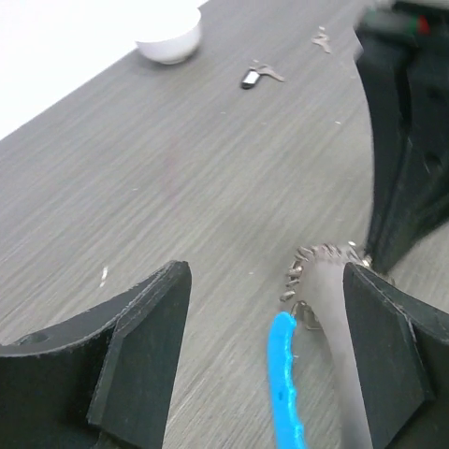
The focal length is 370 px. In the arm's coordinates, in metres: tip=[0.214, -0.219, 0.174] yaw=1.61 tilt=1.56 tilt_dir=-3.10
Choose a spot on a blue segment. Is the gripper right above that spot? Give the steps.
Blue segment: pixel (283, 393)
Going straight down, the gripper lands at: (303, 383)
Error right in the picture ≈ -0.014 m
Error up in the picture ≈ -0.007 m
Picture right, in the arm's axes = (cos(yaw), sin(yaw)) = (cos(1.61), sin(1.61)) = (-0.039, 0.999)
Picture up, in the arm's axes = (-sin(yaw), cos(yaw)) = (-0.999, -0.039)
Move = error right × picture right + error up × picture up = -0.014 × (-0.039, 0.999) + (-0.007) × (-0.999, -0.039) = (0.008, -0.014) m
Target = tip + move = (0.214, -0.219) + (0.008, -0.014) = (0.222, -0.233) m
Distance to move = √(0.008² + (-0.014)²) = 0.016 m
Lined up (within 0.02 m)? 0.016 < 0.02, so yes
